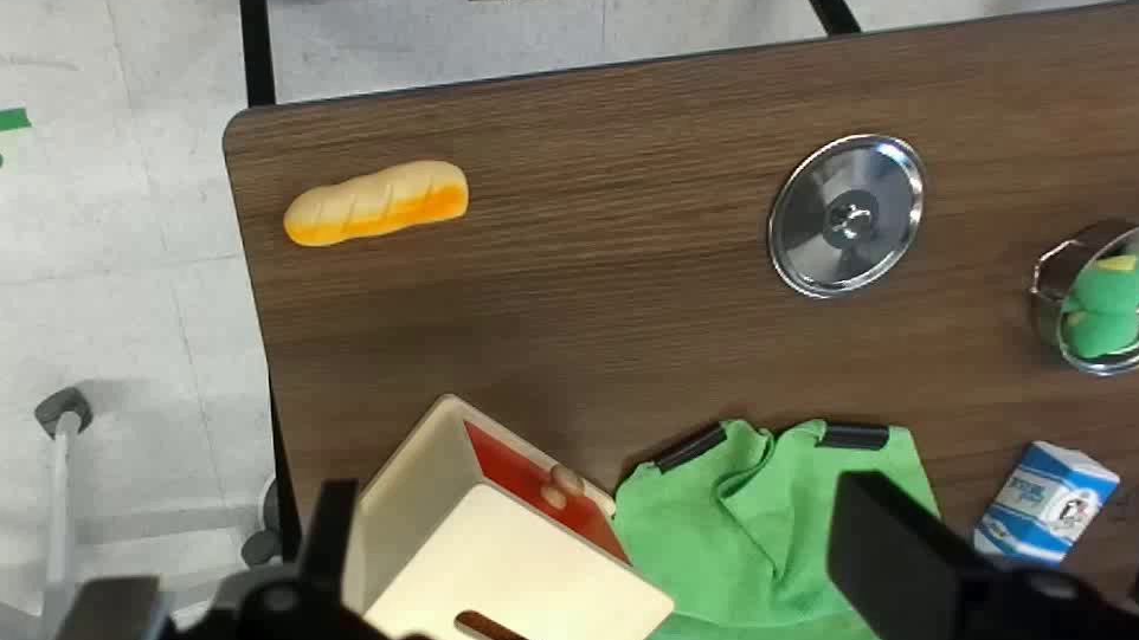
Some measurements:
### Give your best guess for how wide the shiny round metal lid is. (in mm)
97mm

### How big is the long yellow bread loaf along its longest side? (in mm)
104mm

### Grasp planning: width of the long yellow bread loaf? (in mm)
33mm

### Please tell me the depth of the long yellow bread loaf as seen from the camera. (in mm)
483mm

